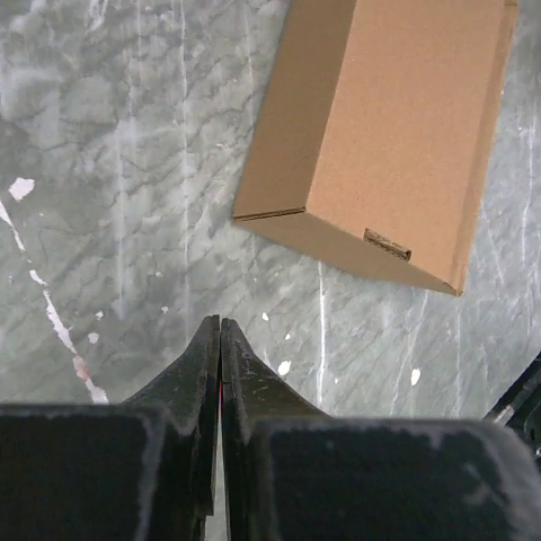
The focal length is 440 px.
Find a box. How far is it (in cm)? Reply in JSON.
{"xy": [365, 168], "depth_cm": 16.9}
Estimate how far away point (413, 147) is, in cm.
18.3
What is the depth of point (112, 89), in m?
0.169
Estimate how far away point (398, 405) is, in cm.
26.7
